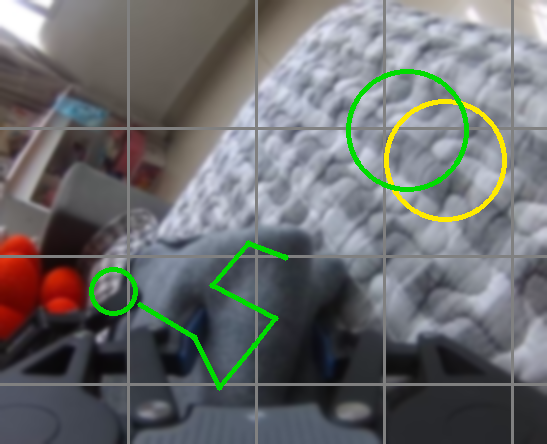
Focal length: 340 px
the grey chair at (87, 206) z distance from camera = 62.5 centimeters
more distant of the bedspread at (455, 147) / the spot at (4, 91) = the spot at (4, 91)
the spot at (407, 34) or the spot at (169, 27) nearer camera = the spot at (407, 34)
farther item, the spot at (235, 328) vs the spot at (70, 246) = the spot at (70, 246)
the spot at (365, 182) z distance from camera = 16.2 centimeters
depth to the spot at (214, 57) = 179.3 centimeters
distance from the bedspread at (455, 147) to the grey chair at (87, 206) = 67.8 centimeters
